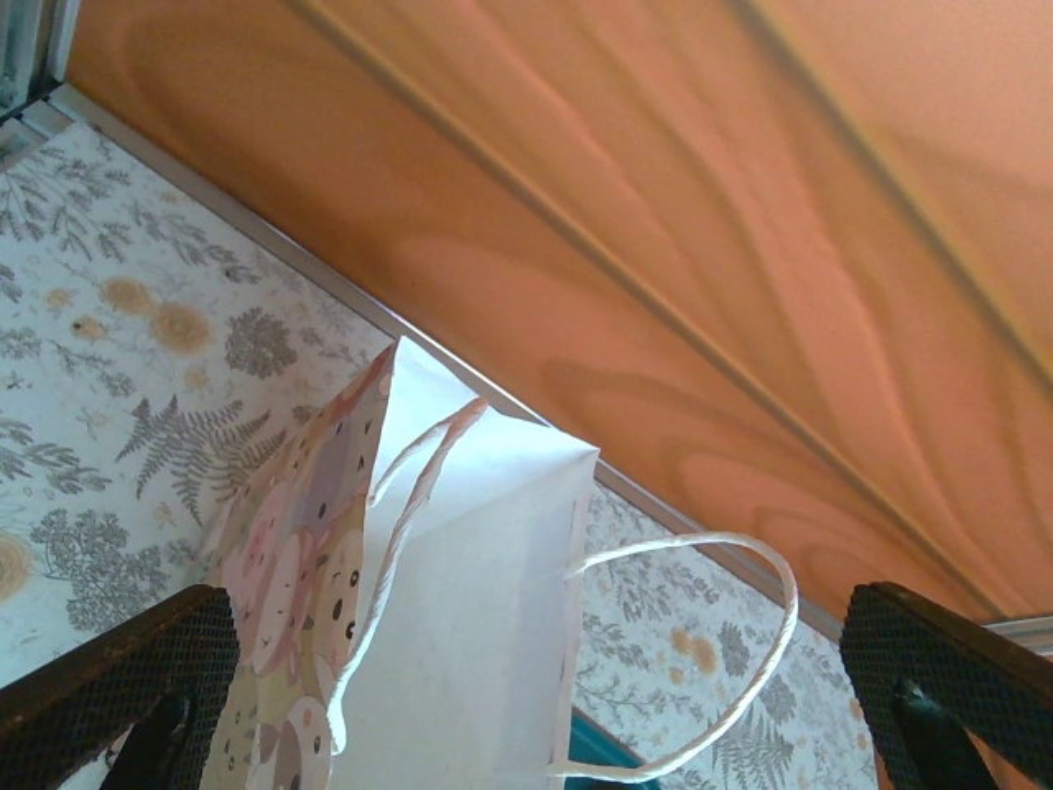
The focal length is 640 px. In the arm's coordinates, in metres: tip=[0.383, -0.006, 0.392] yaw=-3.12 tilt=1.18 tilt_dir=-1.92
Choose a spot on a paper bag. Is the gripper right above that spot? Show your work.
Paper bag: at (461, 627)
Spot straight below the gripper: (69, 754)
Gap right in the picture ≈ 0.115 m
Gap up in the picture ≈ 0.050 m
Picture right, in the arm's axes = (cos(yaw), sin(yaw)) = (cos(-3.12), sin(-3.12)) = (-1.000, -0.022)
Picture up, in the arm's axes = (-sin(yaw), cos(yaw)) = (0.022, -1.000)
Move = gap right · picture right + gap up · picture up = 0.115 · (-1.000, -0.022) + 0.050 · (0.022, -1.000) = (-0.114, -0.053) m
Target = tip + move = (0.383, -0.006) + (-0.114, -0.053) = (0.269, -0.059) m
Length of the move = √((-0.114)² + (-0.053)²) = 0.126 m
Lined up (within 0.02 m)? 0.126 ≥ 0.02, so no
